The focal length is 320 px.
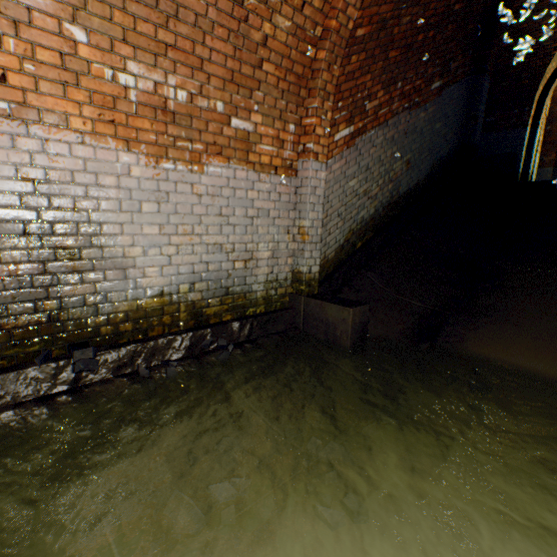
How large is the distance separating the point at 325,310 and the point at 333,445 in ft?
4.91

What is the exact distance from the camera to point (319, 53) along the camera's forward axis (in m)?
3.42

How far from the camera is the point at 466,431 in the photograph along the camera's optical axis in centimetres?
272

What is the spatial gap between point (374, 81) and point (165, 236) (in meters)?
3.60

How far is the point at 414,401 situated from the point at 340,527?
5.31 ft

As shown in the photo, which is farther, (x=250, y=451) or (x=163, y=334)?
(x=163, y=334)

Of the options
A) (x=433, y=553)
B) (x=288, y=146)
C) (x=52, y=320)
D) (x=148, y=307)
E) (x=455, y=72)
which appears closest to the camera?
(x=433, y=553)

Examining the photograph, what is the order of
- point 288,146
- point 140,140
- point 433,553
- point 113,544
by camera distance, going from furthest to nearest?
point 288,146 → point 140,140 → point 433,553 → point 113,544

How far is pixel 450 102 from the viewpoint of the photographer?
618cm

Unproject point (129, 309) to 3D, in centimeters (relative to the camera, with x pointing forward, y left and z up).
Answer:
(276, 128, -27)

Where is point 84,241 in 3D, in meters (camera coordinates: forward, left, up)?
(2.46, 1.48, 0.28)

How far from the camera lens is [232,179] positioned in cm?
324

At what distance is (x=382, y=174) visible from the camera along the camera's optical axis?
5.04m

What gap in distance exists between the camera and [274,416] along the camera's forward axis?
268 cm

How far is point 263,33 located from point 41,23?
5.84ft

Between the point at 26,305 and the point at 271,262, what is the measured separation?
2.30 metres

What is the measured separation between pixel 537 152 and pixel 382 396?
37.0 ft

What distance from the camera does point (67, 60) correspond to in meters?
2.21

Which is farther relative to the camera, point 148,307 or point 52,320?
point 148,307

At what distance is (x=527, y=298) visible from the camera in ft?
12.5

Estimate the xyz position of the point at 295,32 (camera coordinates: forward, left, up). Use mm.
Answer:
(3210, -162, 2390)

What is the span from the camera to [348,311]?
3.39m

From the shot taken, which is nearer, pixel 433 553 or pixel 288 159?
pixel 433 553
